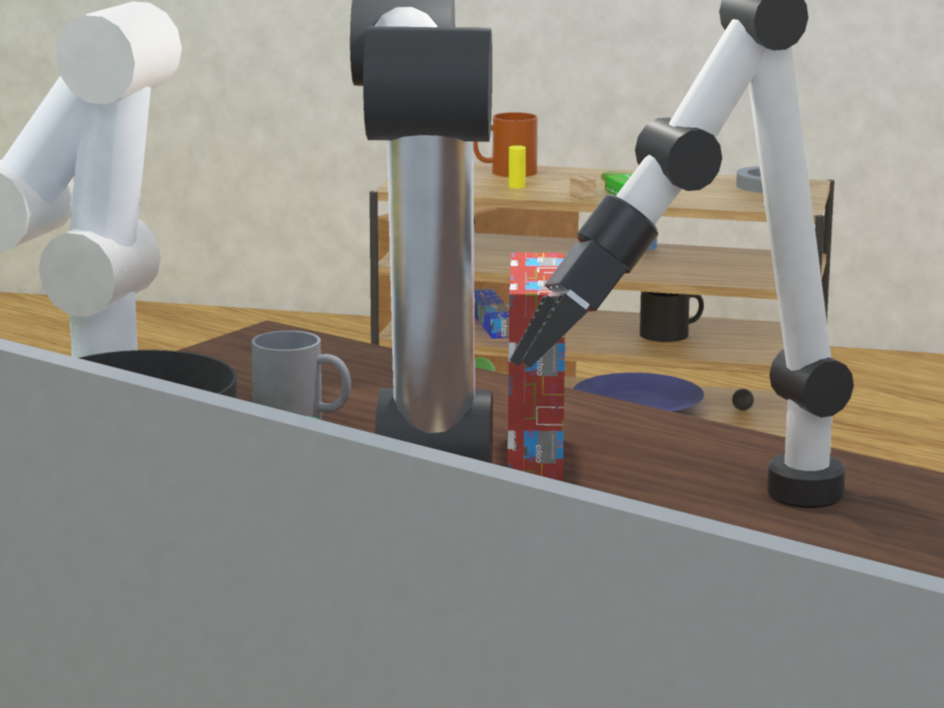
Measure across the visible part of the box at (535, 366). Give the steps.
True span ≈ 5.5 cm
Edges: (509, 366), (564, 367)
Span in the image = √((564 - 509)² + (367 - 366)²) = 55 px
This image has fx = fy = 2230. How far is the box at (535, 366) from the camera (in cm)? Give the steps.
Distance = focal length × true span / span in the image = 2230 × 5.5 / 55 = 223.0 cm
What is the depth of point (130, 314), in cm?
246.3
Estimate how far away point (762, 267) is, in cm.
389.0
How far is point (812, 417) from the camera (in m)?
2.21
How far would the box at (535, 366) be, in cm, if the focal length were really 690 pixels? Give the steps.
Distance = focal length × true span / span in the image = 690 × 5.5 / 55 = 69.0 cm
